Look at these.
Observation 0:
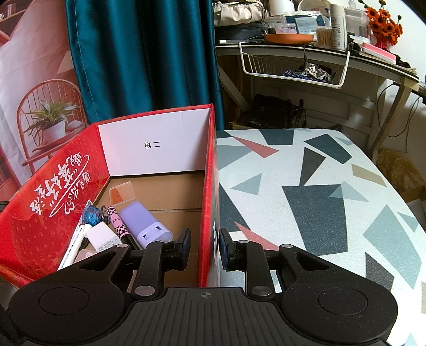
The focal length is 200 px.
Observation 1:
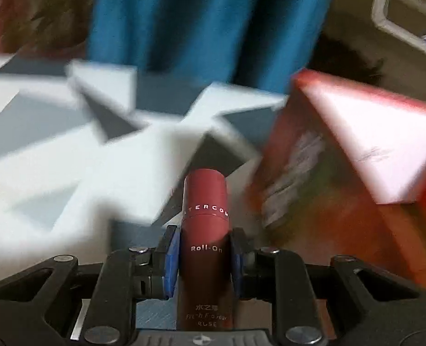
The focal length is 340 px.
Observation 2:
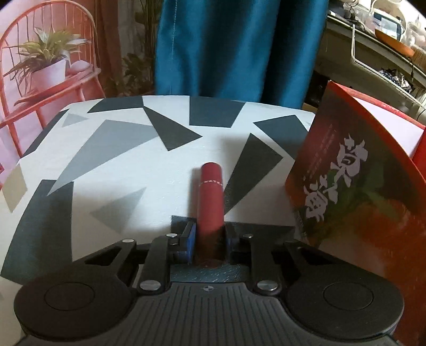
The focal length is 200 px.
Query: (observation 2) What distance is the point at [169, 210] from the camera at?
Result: 185 millimeters
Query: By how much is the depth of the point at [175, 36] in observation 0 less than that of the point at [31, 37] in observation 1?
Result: 410 millimeters
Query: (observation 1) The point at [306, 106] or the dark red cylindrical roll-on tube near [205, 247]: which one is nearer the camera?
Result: The dark red cylindrical roll-on tube near [205, 247]
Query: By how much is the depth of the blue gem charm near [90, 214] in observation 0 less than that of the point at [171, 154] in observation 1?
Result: 69 millimeters
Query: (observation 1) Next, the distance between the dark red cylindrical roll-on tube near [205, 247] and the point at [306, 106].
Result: 137 millimeters
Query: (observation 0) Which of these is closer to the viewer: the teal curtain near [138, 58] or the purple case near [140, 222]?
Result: The purple case
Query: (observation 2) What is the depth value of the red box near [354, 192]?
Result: 105 millimeters
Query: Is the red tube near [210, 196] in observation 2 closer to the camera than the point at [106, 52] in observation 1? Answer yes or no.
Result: Yes
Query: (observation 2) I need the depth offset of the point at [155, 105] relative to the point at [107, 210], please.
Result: 146 millimeters
